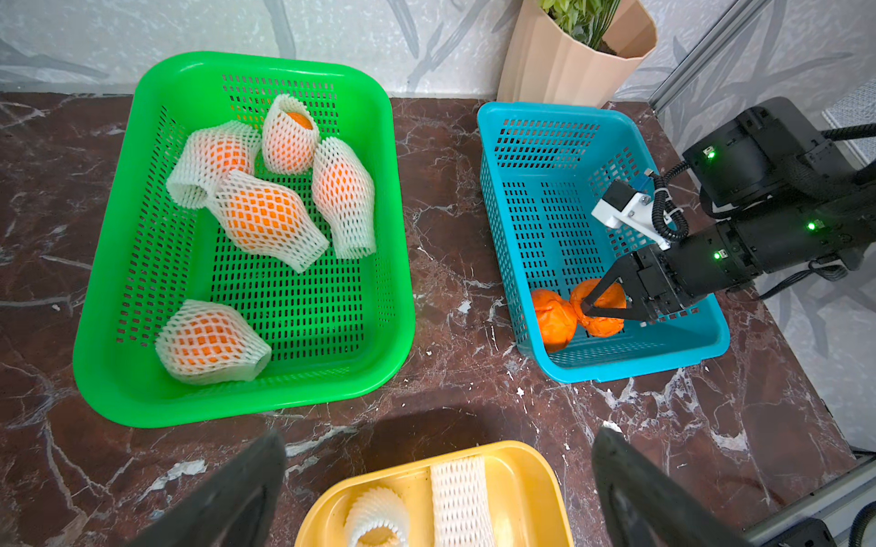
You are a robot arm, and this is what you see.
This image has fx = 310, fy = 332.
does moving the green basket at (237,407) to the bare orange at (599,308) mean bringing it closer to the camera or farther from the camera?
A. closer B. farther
B
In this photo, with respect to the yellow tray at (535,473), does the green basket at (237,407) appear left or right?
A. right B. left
B
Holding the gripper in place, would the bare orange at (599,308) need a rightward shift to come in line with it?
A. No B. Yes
A
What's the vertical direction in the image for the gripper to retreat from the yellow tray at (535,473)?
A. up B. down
A
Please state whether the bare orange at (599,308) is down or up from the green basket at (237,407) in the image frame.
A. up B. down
A
